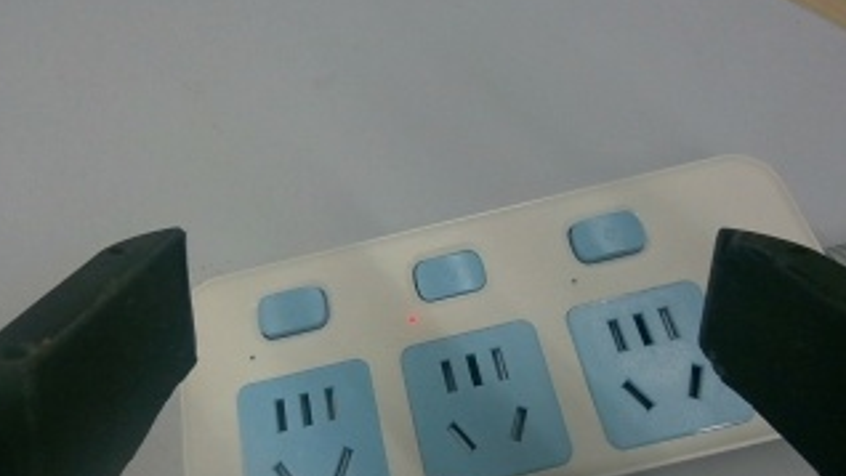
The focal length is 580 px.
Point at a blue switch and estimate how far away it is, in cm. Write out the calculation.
Position in the image: (450, 277)
Opposite edges: (415, 283), (483, 268)
Apparent size = √((483 − 415)² + (283 − 268)²) = 70 px
Physical size ≈ 1.8 cm
Depth = focal length × physical size / apparent size = 580 × 1.8 / 70 = 14.9 cm
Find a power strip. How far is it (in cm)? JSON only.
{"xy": [453, 368], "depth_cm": 14.0}
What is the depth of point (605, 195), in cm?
15.3
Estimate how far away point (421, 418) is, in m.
0.14
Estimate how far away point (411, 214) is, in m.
0.19
